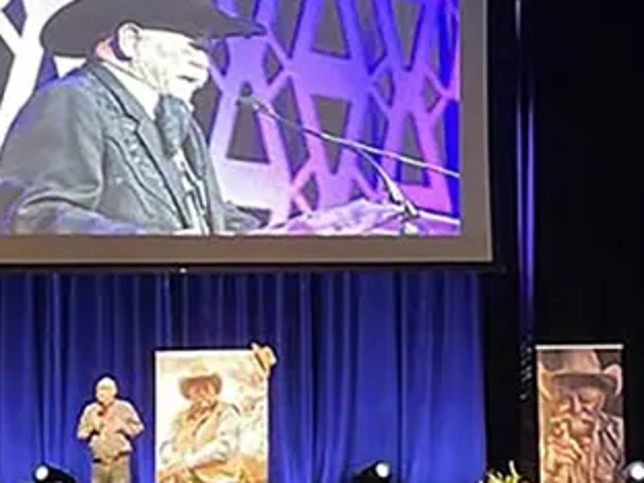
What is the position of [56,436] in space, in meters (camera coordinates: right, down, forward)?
(-2.05, 1.51, 16.49)

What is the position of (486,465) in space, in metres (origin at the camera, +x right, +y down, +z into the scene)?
(1.23, 1.68, 16.25)

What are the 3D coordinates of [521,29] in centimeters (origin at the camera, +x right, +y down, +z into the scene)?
(145, -154, 1560)

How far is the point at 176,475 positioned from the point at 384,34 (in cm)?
332

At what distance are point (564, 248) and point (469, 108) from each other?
161 centimetres

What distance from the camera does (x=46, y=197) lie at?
1423 cm

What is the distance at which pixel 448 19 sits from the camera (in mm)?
14678

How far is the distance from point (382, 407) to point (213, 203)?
2978mm

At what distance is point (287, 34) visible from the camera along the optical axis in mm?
14414

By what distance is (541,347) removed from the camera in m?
14.8

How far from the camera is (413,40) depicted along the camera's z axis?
576 inches

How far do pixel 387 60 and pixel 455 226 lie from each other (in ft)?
3.99

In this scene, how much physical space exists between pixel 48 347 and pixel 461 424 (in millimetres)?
3240

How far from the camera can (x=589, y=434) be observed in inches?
568

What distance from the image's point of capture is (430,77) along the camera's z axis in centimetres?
1463

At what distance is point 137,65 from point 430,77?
6.61 feet

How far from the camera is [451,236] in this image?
1450 cm

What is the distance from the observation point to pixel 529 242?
615 inches
